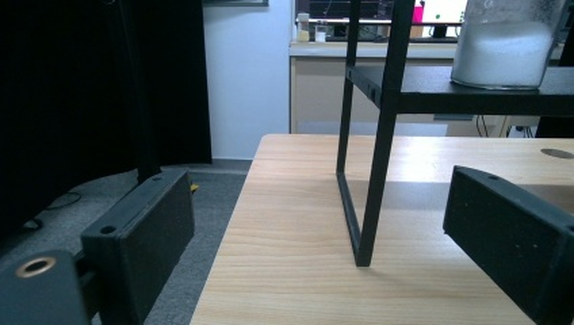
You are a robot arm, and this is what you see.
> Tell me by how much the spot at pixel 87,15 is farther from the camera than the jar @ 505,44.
979 mm behind.
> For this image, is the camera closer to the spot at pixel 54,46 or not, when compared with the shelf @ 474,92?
no
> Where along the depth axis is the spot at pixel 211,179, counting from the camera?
The depth is 1750 mm.
